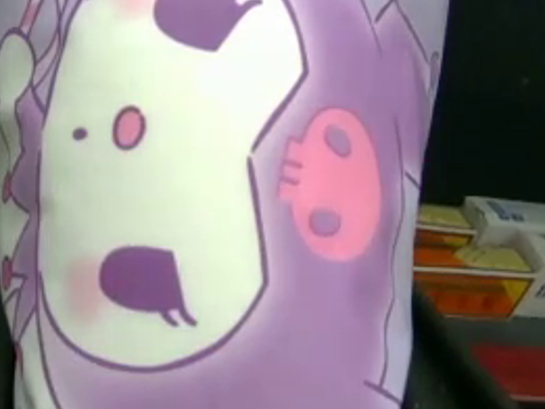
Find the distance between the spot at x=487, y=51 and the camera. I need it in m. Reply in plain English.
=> From the lens, the spot at x=487, y=51 is about 0.765 meters away.
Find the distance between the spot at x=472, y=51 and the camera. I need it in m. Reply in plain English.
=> From the lens, the spot at x=472, y=51 is about 0.761 meters away.
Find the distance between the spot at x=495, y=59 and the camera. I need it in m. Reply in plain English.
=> From the lens, the spot at x=495, y=59 is about 0.772 meters away.
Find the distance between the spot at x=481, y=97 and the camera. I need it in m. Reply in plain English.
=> From the lens, the spot at x=481, y=97 is about 0.793 meters away.
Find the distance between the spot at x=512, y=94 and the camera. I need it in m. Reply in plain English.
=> From the lens, the spot at x=512, y=94 is about 0.801 meters away.
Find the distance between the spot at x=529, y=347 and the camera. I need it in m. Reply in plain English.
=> From the lens, the spot at x=529, y=347 is about 0.526 meters away.
